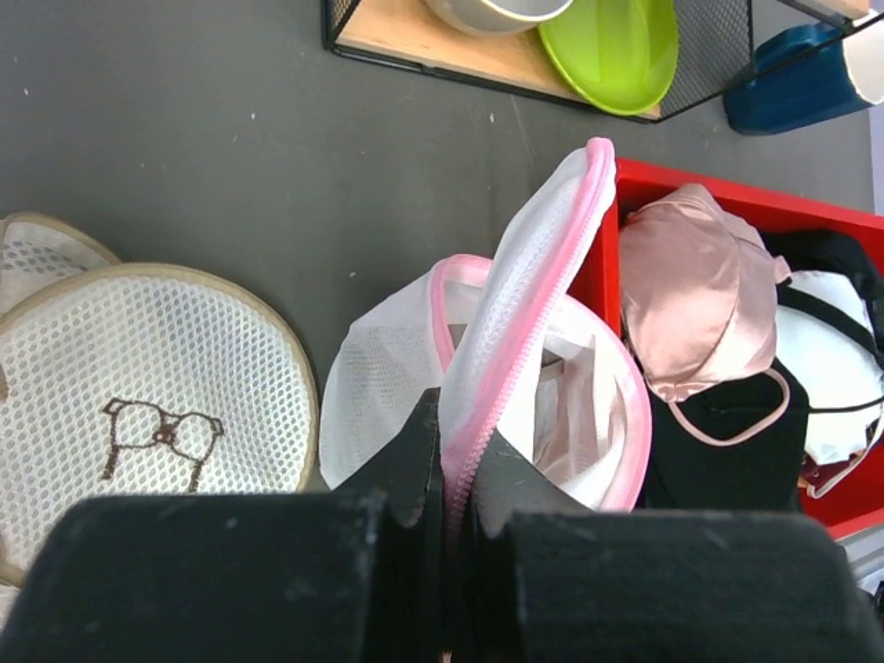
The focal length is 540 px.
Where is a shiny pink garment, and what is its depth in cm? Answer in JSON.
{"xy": [700, 276], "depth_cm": 33.1}
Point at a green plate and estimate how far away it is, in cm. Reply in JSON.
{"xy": [612, 49], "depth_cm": 42.9}
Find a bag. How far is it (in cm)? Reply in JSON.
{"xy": [578, 424], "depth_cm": 29.9}
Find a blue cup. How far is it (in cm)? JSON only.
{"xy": [830, 83], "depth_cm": 44.1}
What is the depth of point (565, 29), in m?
0.401
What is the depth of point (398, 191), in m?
0.354
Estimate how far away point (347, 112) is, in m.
0.338
